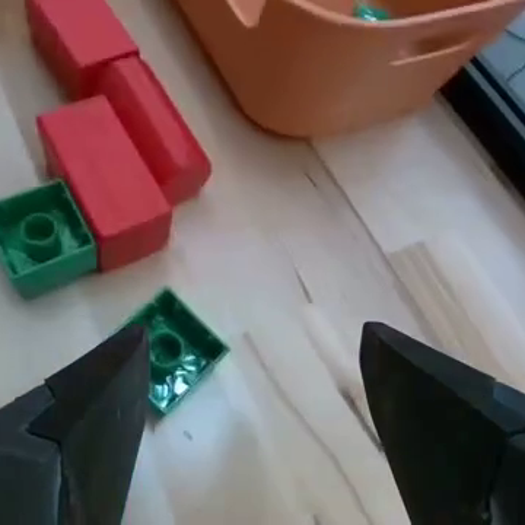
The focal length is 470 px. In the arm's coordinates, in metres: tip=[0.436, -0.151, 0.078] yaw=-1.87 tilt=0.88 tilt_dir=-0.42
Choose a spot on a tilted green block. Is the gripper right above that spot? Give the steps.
Tilted green block: at (171, 350)
Spot straight below the gripper: (207, 413)
Error right in the picture ≈ -0.015 m
Error up in the picture ≈ 0.016 m
Picture right, in the arm's axes = (cos(yaw), sin(yaw)) = (cos(-1.87), sin(-1.87)) = (-0.295, -0.956)
Picture up, in the arm's axes = (-sin(yaw), cos(yaw)) = (0.956, -0.295)
Move = error right * picture right + error up * picture up = -0.015 * (-0.295, -0.956) + 0.016 * (0.956, -0.295) = (0.020, 0.010) m
New position = tip + move = (0.436, -0.151) + (0.020, 0.010) = (0.456, -0.141) m
Distance to move = sqrt(0.020^2 + 0.010^2) = 0.022 m
Lined up (within 0.02 m)? 0.022 >= 0.02, so no
